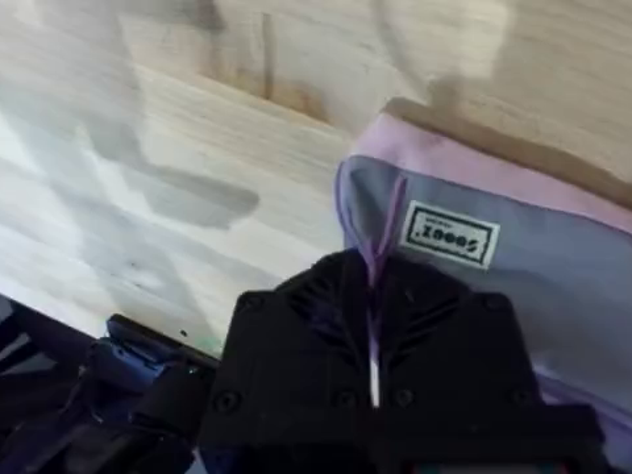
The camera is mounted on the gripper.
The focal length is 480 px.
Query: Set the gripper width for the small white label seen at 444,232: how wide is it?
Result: 1.9 cm
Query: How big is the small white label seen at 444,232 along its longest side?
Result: 3.9 cm
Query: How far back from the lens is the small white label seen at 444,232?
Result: 20.1 cm
